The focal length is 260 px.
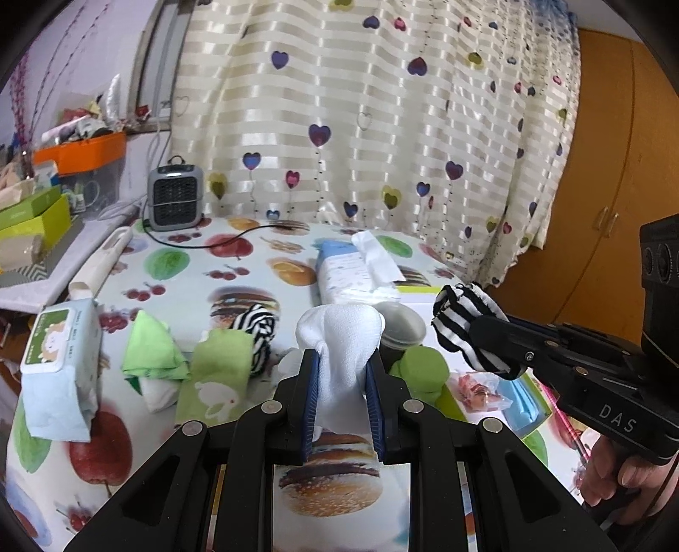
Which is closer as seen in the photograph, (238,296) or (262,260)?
(238,296)

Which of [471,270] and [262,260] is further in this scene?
[471,270]

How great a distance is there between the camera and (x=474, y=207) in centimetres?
83.5

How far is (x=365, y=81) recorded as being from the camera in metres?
0.51

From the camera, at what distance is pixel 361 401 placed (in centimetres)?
11.1

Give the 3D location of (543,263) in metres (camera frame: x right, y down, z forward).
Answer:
(0.849, -0.105, 0.837)

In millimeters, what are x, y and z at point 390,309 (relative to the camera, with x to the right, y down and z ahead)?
(60, 24, 299)

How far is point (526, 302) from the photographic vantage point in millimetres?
915

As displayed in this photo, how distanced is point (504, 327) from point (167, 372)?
0.26m

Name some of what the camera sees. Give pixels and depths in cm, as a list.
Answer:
- white sock (339,352): 11.3 cm
- desk (182,271): 35.9 cm

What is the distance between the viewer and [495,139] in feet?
2.22

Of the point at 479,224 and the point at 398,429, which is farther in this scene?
the point at 479,224

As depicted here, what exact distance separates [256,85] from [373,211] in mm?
498

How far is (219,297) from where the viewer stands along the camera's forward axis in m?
0.33

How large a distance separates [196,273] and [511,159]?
104.3cm

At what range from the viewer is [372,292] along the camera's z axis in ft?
1.02

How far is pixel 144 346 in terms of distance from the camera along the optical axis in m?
0.21

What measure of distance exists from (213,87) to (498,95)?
0.86 metres
